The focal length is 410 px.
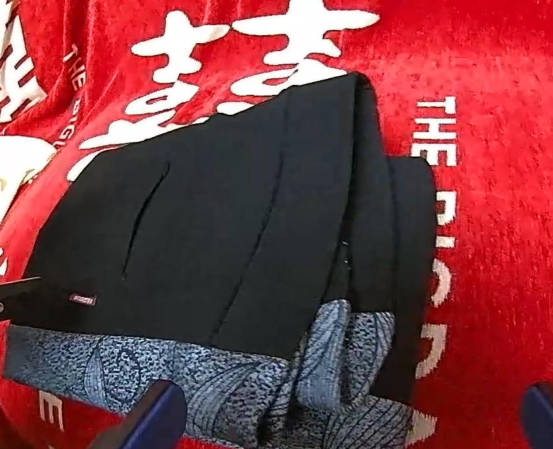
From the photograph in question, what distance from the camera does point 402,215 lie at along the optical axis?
0.208 metres

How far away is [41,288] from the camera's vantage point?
0.200 metres

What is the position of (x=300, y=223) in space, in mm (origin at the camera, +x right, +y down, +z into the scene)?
(11, -1, 192)

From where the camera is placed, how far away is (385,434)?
0.154m

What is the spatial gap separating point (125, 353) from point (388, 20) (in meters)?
0.418

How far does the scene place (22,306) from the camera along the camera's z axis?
0.615 ft

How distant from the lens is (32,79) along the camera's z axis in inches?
26.50

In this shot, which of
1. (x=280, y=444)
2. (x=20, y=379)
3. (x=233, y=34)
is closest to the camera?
(x=280, y=444)

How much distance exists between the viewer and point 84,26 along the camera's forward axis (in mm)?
575

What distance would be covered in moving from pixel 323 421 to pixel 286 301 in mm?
53

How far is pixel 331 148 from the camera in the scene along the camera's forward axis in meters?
0.208

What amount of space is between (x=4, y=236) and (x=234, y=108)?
0.332m

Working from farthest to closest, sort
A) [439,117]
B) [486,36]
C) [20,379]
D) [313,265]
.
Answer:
[486,36], [439,117], [20,379], [313,265]

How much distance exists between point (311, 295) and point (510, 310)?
114 mm

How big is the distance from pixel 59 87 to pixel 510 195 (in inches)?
27.75

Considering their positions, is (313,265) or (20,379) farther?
(20,379)

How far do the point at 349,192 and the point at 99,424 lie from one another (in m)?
0.231

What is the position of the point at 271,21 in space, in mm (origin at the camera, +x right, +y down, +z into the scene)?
(-15, -249, 463)

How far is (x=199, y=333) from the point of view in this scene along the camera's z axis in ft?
0.578

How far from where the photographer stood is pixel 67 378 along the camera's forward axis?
0.199 meters

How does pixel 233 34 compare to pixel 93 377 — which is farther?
pixel 233 34

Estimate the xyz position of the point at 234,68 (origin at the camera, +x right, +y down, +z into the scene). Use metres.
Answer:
(-0.058, -0.196, 0.493)

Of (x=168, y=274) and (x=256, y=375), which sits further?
(x=168, y=274)
